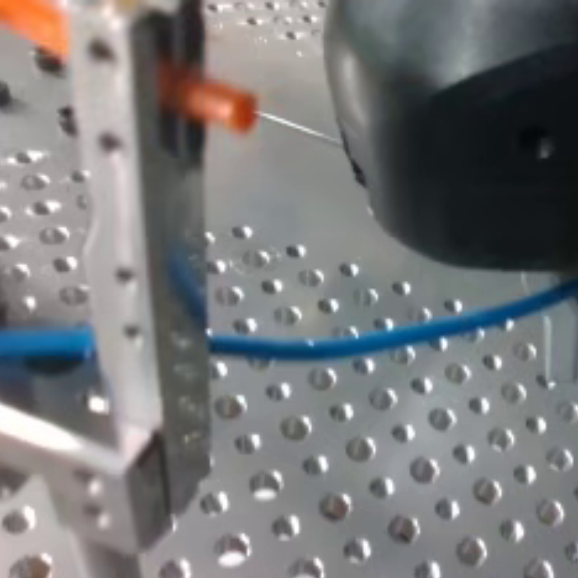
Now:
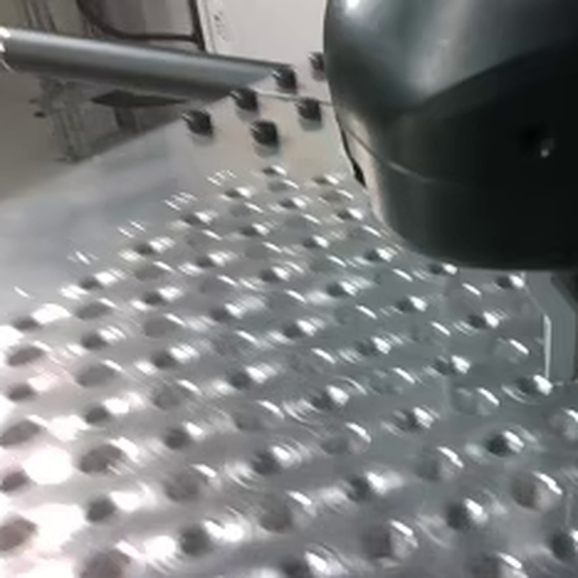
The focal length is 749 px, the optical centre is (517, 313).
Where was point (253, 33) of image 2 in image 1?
out of view
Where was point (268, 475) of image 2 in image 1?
out of view
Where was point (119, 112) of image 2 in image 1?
out of view
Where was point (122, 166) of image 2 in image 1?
out of view
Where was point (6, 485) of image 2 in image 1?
out of view
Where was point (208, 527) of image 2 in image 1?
out of view
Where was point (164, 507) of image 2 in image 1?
out of view
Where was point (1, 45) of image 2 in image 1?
out of view
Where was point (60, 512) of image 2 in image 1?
out of view
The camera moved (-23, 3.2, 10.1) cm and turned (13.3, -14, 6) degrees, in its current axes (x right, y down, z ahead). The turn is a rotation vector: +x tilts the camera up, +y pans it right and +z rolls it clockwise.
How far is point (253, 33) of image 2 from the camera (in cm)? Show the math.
Match in image 1: out of view, so can't triangulate
Depth by eye ~ 169.6 cm
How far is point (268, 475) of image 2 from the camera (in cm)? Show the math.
Match in image 1: out of view, so can't triangulate
Depth by eye ~ 14.1 cm
